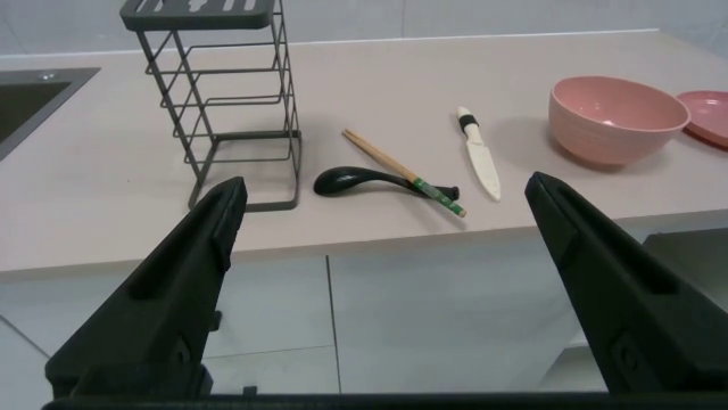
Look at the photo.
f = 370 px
Input: How do the spot at <242, 139> and the spot at <646, 33> compare, which is closer to the camera?
Output: the spot at <242, 139>
Input: I'd like to know the distance between the spot at <592, 109> and the spot at <604, 178>. [cm]
Output: 12.2 cm
Input: Which of these two is further from the camera: the countertop located at <114, 195>, the spot at <373, 362>?
Output: the spot at <373, 362>
Input: Could you check if the spot at <604, 178> is closer to the camera than 100 cm?
Output: yes
